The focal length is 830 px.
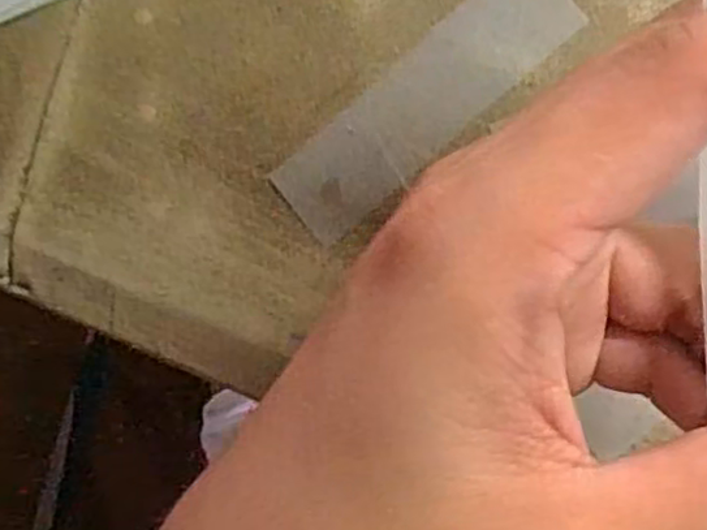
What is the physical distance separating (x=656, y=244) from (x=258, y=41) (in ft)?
0.41

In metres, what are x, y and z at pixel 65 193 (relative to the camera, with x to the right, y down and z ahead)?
(-0.079, -0.020, 0.241)

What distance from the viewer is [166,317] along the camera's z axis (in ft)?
0.79

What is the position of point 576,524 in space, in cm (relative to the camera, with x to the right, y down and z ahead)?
(3.2, 3.7, 11.4)

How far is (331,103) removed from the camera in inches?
8.68

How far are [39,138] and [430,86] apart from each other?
0.360ft

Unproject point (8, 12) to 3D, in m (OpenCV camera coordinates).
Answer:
(-0.092, -0.069, 0.238)

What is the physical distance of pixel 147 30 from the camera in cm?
22.9

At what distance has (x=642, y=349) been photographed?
15.1 centimetres

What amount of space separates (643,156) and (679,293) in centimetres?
4.4

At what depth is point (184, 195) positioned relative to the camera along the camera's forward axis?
231 millimetres

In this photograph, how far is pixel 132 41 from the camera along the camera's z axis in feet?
0.76

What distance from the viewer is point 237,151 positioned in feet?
0.75

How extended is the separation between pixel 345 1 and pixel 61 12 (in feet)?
0.26

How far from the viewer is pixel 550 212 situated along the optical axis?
0.11m

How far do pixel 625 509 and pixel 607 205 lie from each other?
0.144ft

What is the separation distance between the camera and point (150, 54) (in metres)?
0.23

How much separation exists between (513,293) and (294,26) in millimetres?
135
